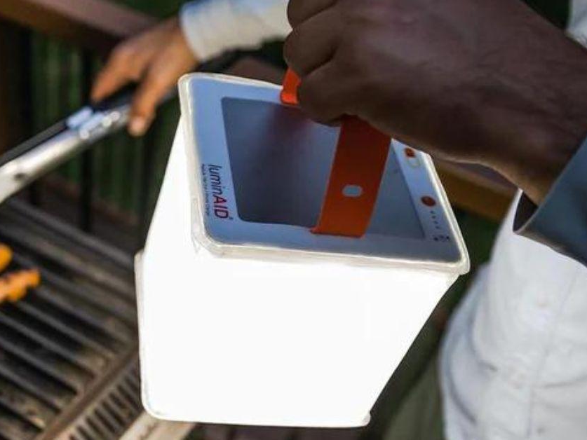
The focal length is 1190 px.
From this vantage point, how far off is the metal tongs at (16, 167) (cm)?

116.2 centimeters.

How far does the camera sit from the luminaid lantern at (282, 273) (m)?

0.672 meters.

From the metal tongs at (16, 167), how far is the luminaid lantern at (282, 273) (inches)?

21.6 inches.

